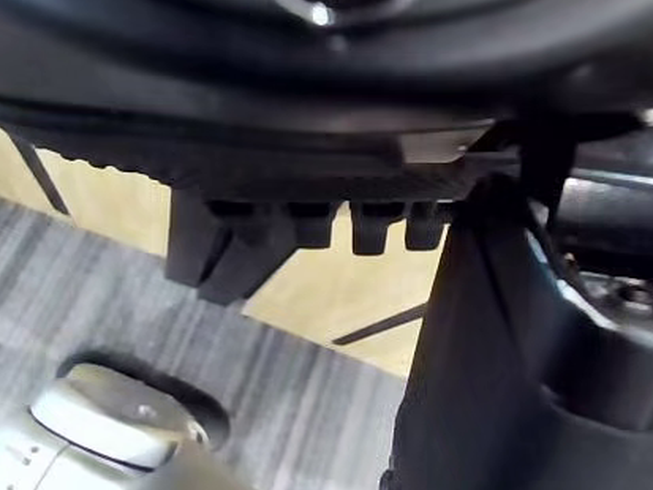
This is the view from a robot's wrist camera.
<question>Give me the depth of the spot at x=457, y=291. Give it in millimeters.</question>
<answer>That's 68 mm.</answer>
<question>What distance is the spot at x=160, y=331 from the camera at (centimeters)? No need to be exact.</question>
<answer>Close to 61 cm.</answer>
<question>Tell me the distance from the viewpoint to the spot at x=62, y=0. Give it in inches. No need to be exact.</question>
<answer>The depth is 2 in.</answer>
